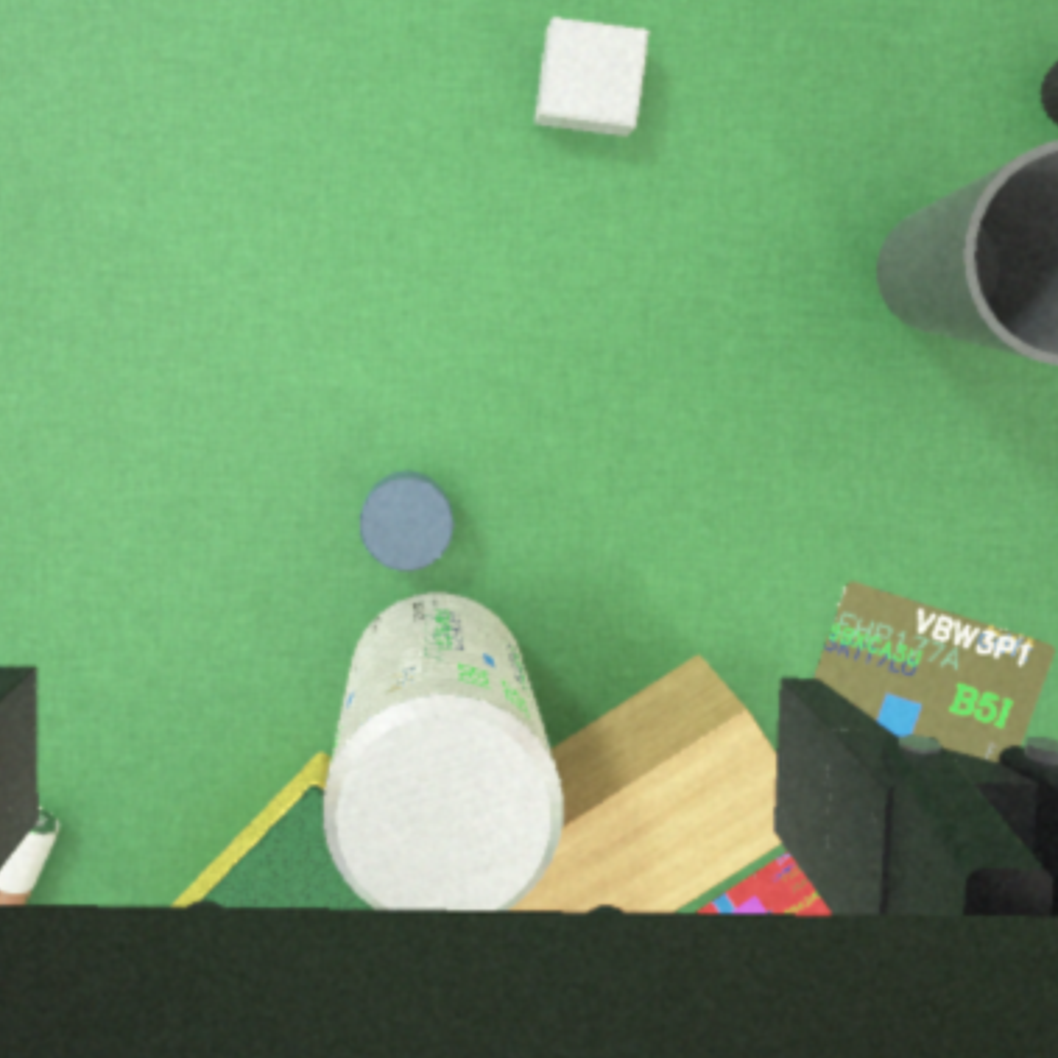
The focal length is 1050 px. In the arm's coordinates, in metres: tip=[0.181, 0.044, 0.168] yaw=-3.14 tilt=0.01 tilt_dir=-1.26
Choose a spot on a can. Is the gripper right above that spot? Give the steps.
Can: pixel (442, 763)
Where the gripper would land: (416, 503)
Offset right in the image ≈ 0.009 m
Offset up in the image ≈ -0.054 m
Image right, in the arm's axes = (cos(yaw), sin(yaw)) = (cos(-3.14), sin(-3.14)) = (-1.000, -0.002)
Image up, in the arm's axes = (-sin(yaw), cos(yaw)) = (0.002, -1.000)
Move = offset right × image right + offset up × image up = 0.009 × (-1.000, -0.002) + (-0.054) × (0.002, -1.000) = (-0.009, 0.054) m
Target = tip + move = (0.181, 0.044) + (-0.009, 0.054) = (0.172, 0.098) m
Distance to move = √((-0.009)² + 0.054²) = 0.055 m
Lined up (within 0.02 m)? 0.055 ≥ 0.02, so no
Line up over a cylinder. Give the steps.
Cylinder: pixel (406, 520)
Where the gripper would land: (416, 503)
Offset right in the image ≈ -0.003 m
Offset up in the image ≈ -0.006 m
Image right, in the arm's axes = (cos(yaw), sin(yaw)) = (cos(-3.14), sin(-3.14)) = (-1.000, -0.002)
Image up, in the arm's axes = (-sin(yaw), cos(yaw)) = (0.002, -1.000)
Move = offset right × image right + offset up × image up = -0.003 × (-1.000, -0.002) + (-0.006) × (0.002, -1.000) = (0.003, 0.006) m
Target = tip + move = (0.181, 0.044) + (0.003, 0.006) = (0.184, 0.050) m
Distance to move = √(0.003² + 0.006²) = 0.007 m
Lined up already (within 0.02 m)? 0.007 < 0.02, so yes
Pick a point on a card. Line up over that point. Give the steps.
Card: pixel (933, 671)
Where the gripper would land: (416, 503)
Offset right in the image ≈ 0.202 m
Offset up in the image ≈ -0.064 m
Image right, in the arm's axes = (cos(yaw), sin(yaw)) = (cos(-3.14), sin(-3.14)) = (-1.000, -0.002)
Image up, in the arm's axes = (-sin(yaw), cos(yaw)) = (0.002, -1.000)
Move = offset right × image right + offset up × image up = 0.202 × (-1.000, -0.002) + (-0.064) × (0.002, -1.000) = (-0.202, 0.064) m
Target = tip + move = (0.181, 0.044) + (-0.202, 0.064) = (-0.021, 0.108) m
Distance to move = √((-0.202)² + 0.064²) = 0.212 m
Lined up already (within 0.02 m)? 0.212 ≥ 0.02, so no
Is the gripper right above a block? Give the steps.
Block: pixel (660, 799)
Where the gripper would land: (416, 503)
Offset right in the image ≈ 0.083 m
Offset up in the image ≈ -0.090 m
Image right, in the arm's axes = (cos(yaw), sin(yaw)) = (cos(-3.14), sin(-3.14)) = (-1.000, -0.002)
Image up, in the arm's axes = (-sin(yaw), cos(yaw)) = (0.002, -1.000)
Move = offset right × image right + offset up × image up = 0.083 × (-1.000, -0.002) + (-0.090) × (0.002, -1.000) = (-0.083, 0.090) m
Target = tip + move = (0.181, 0.044) + (-0.083, 0.090) = (0.098, 0.134) m
Distance to move = √((-0.083)² + 0.090²) = 0.122 m
Lined up (within 0.02 m)? 0.122 ≥ 0.02, so no
